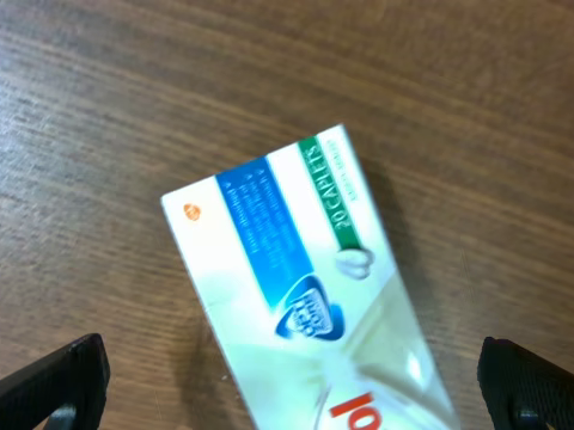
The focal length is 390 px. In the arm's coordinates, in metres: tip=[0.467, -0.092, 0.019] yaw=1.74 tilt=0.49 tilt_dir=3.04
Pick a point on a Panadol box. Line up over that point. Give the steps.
Panadol box: at (276, 225)
Where the gripper would land: (301, 351)
Error right in the image: about -0.006 m
Error up in the image: about 0.032 m
Image right, in the arm's axes = (cos(yaw), sin(yaw)) = (cos(1.74), sin(1.74)) = (-0.168, 0.986)
Image up, in the arm's axes = (-sin(yaw), cos(yaw)) = (-0.986, -0.168)
Move = error right * image right + error up * image up = -0.006 * (-0.168, 0.986) + 0.032 * (-0.986, -0.168) = (-0.031, -0.011) m
Goal = tip + move = (0.467, -0.092) + (-0.031, -0.011) = (0.436, -0.103) m
Distance to move = sqrt((-0.031)^2 + (-0.011)^2) = 0.033 m
Lined up before the move (within 0.02 m)? 0.033 >= 0.02, so no
